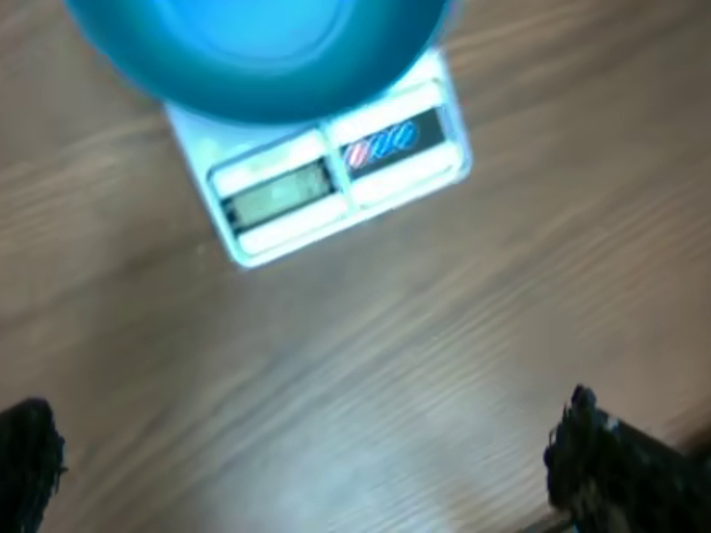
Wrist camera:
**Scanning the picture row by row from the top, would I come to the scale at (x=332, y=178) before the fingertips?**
yes

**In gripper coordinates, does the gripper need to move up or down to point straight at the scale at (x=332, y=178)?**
down

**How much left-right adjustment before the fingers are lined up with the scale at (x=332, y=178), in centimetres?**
right 0.9

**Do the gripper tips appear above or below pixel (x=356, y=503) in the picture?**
above

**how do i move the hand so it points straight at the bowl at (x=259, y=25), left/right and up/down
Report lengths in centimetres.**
left 3.0; up 5.4

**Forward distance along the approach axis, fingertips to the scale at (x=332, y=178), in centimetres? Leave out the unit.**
21.8

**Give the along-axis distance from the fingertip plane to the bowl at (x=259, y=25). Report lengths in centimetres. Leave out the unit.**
22.5

